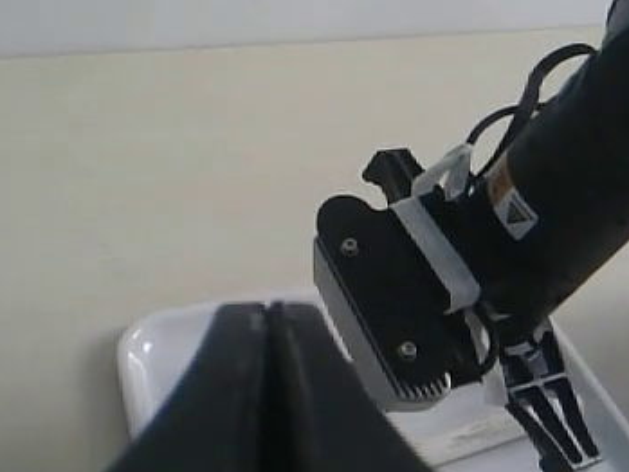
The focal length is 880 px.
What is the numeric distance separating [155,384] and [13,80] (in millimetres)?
317

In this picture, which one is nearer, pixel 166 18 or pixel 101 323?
pixel 101 323

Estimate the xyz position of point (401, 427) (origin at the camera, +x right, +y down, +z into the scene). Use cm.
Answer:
(4.6, 10.1, 49.5)

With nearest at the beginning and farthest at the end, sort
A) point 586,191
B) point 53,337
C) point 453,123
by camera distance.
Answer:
point 586,191
point 53,337
point 453,123

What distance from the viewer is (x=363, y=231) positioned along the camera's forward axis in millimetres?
355

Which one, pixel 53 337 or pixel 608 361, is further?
pixel 608 361

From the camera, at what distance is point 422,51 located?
793 mm

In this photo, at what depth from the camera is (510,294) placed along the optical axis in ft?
1.140

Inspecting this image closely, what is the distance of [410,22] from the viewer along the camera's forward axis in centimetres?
79.2

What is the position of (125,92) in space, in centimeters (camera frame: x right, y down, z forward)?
(-14.9, -11.2, 68.6)

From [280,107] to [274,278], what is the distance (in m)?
0.187

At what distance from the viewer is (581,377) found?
1.746ft

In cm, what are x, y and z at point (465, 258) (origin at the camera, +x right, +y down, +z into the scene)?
(5.8, 0.8, 35.0)

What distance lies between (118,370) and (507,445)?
0.213m

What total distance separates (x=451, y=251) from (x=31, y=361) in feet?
0.851

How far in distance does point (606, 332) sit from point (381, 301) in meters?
0.276

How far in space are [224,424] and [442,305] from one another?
0.864ft

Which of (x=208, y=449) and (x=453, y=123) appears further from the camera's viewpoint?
(x=453, y=123)

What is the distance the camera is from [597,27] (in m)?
0.860

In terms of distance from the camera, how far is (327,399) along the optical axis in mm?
93

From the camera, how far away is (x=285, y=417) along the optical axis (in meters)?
0.092

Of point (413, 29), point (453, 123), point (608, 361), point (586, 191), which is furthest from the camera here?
point (413, 29)

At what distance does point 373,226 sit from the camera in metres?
0.357
